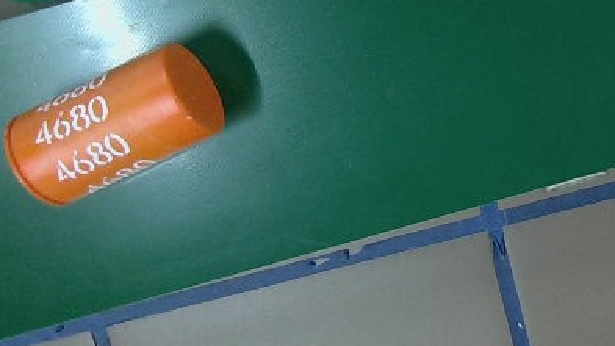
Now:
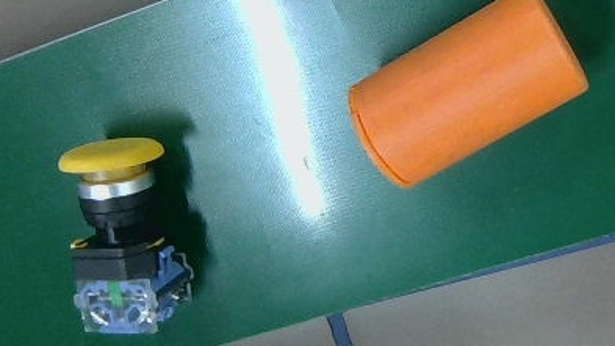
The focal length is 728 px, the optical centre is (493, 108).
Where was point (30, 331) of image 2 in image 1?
out of view
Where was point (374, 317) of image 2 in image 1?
[136, 332]
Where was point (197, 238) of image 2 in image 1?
out of view
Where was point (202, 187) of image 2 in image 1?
out of view
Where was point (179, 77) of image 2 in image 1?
out of view
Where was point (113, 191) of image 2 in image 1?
out of view
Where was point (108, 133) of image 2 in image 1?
out of view
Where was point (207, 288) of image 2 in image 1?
out of view
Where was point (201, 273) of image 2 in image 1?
out of view
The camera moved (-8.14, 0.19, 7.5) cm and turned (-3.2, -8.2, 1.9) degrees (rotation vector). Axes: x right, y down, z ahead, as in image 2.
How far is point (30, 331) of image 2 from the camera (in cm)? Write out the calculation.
In image 1: out of view, so can't triangulate
Depth by eye: about 33.4 cm
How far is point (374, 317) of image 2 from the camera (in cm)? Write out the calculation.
In image 1: (136, 332)
Lens distortion: small
Corrected for the turn = (136, 332) rotated by (3.2, 8.2, -1.9) degrees = (268, 286)
Parallax in x = 268 - 374 = -106 px
Pixels from centre = 268 - 493 = -225 px
Depth = (focal length * move right - pixels from centre * move ahead) / parallax = (728 * (-8.14) - (-225) * 7.5) / (-106) = (-5925.92 - (-1687.5)) / (-106) = -4238.42 / (-106) = 40.0 cm
